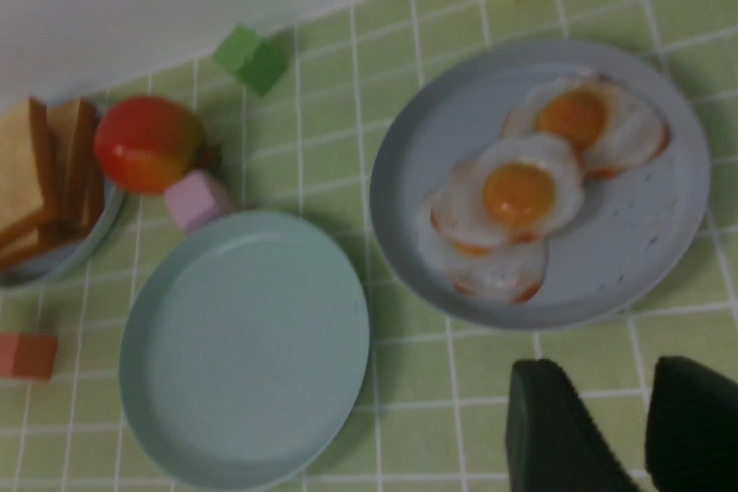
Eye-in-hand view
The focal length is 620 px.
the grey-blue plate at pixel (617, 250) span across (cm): 18.6
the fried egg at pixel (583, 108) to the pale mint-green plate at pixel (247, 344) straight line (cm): 25.6
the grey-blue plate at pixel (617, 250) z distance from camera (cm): 33.5
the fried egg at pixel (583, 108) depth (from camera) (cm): 35.9
